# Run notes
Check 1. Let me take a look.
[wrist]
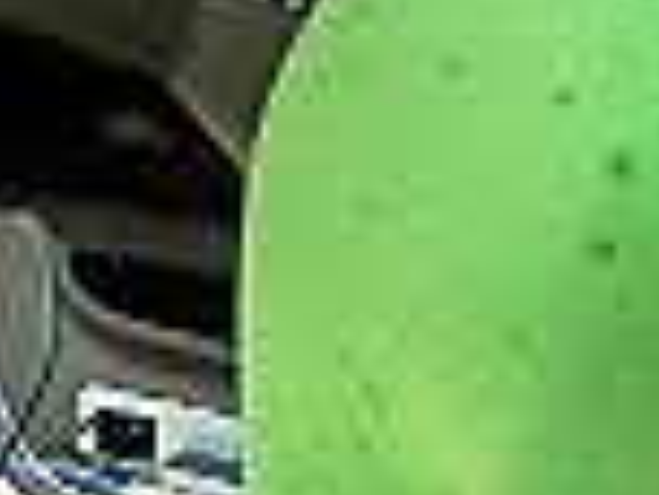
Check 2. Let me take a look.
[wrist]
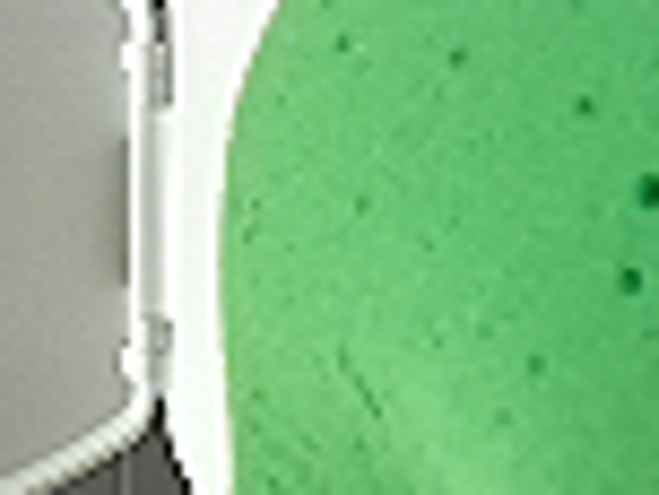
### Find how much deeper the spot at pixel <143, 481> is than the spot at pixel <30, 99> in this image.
414 mm

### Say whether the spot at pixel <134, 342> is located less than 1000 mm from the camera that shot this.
yes

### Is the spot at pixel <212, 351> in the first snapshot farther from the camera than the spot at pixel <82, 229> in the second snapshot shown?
no

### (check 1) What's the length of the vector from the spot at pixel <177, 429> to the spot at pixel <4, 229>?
158 mm

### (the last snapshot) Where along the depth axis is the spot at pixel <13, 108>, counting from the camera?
481 mm

